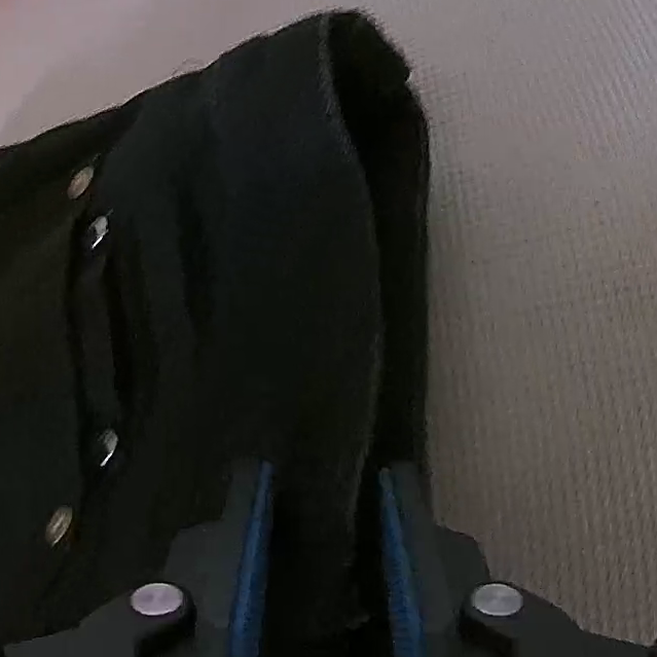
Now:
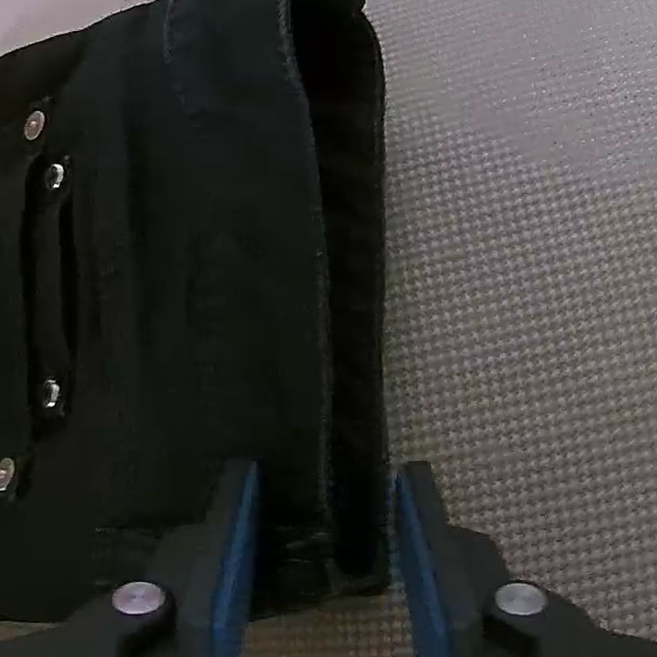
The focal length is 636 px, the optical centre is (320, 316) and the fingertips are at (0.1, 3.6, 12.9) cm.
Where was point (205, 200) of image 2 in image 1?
[259, 266]
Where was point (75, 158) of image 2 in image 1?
[118, 215]
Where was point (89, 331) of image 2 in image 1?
[146, 393]
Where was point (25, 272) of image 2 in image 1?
[71, 327]
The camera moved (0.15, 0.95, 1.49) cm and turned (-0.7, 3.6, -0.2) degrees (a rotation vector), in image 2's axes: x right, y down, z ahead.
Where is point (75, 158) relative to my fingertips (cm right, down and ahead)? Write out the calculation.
Match in image 1: (118, 215)
Lens distortion: too large to triangulate
Depth ~ 17.0 cm
Right of the camera ~ -7.1 cm
Down from the camera ~ -4.5 cm
Offset = (right, down, depth) - fingertips = (-7.1, -4.5, 17.0) - (0.1, 3.6, 12.9) = (-7.2, -8.1, 4.1) cm
Between the fingers? no
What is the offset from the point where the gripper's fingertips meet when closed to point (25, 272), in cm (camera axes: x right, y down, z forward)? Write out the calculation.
Match in image 1: (71, 327)
Lens distortion: too large to triangulate
Depth ~ 17.3 cm
Right of the camera ~ -8.7 cm
Down from the camera ~ -1.3 cm
Offset = (right, down, depth) - fingertips = (-8.7, -1.3, 17.3) - (0.1, 3.6, 12.9) = (-8.8, -4.9, 4.4) cm
Between the fingers? no
